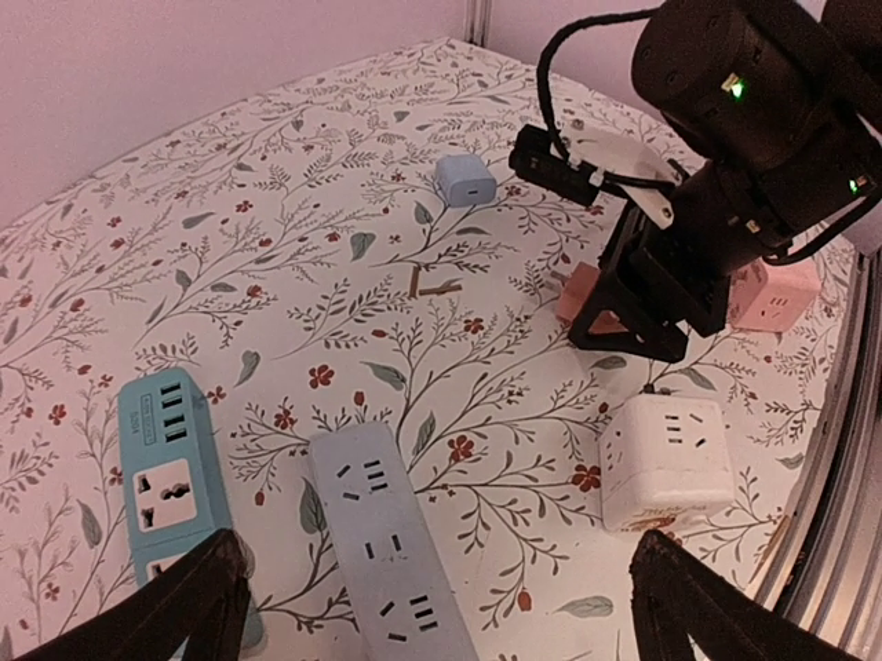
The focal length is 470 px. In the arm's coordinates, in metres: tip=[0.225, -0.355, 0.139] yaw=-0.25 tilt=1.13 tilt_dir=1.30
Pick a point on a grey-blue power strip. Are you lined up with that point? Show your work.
Grey-blue power strip: pixel (379, 544)
Going straight down, the gripper lands at: (426, 607)
Offset right in the picture ≈ -0.022 m
Offset up in the picture ≈ 0.029 m
Picture right, in the arm's axes = (cos(yaw), sin(yaw)) = (cos(-0.25), sin(-0.25)) = (0.969, -0.247)
Picture up, in the arm's axes = (-sin(yaw), cos(yaw)) = (0.247, 0.969)
Move = offset right × picture right + offset up × picture up = -0.022 × (0.969, -0.247) + 0.029 × (0.247, 0.969) = (-0.014, 0.034) m
Goal = tip + move = (0.225, -0.355) + (-0.014, 0.034) = (0.211, -0.321) m
Length of the move = √((-0.014)² + 0.034²) = 0.037 m
Lined up (within 0.02 m)? 0.037 ≥ 0.02, so no
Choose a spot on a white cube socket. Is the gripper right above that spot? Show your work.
White cube socket: pixel (669, 462)
Going straight down, the gripper lands at: (426, 607)
Offset right in the picture ≈ 0.109 m
Offset up in the picture ≈ 0.055 m
Picture right, in the arm's axes = (cos(yaw), sin(yaw)) = (cos(-0.25), sin(-0.25)) = (0.969, -0.247)
Picture up, in the arm's axes = (-sin(yaw), cos(yaw)) = (0.247, 0.969)
Move = offset right × picture right + offset up × picture up = 0.109 × (0.969, -0.247) + 0.055 × (0.247, 0.969) = (0.119, 0.026) m
Goal = tip + move = (0.225, -0.355) + (0.119, 0.026) = (0.344, -0.329) m
Length of the move = √(0.119² + 0.026²) = 0.122 m
Lined up (within 0.02 m)? 0.122 ≥ 0.02, so no
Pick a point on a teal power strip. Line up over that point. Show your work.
Teal power strip: pixel (172, 482)
Going straight down, the gripper lands at: (426, 607)
Offset right in the picture ≈ -0.130 m
Offset up in the picture ≈ 0.047 m
Picture right, in the arm's axes = (cos(yaw), sin(yaw)) = (cos(-0.25), sin(-0.25)) = (0.969, -0.247)
Picture up, in the arm's axes = (-sin(yaw), cos(yaw)) = (0.247, 0.969)
Move = offset right × picture right + offset up × picture up = -0.130 × (0.969, -0.247) + 0.047 × (0.247, 0.969) = (-0.114, 0.078) m
Goal = tip + move = (0.225, -0.355) + (-0.114, 0.078) = (0.111, -0.277) m
Length of the move = √((-0.114)² + 0.078²) = 0.138 m
Already lined up (within 0.02 m)? 0.138 ≥ 0.02, so no
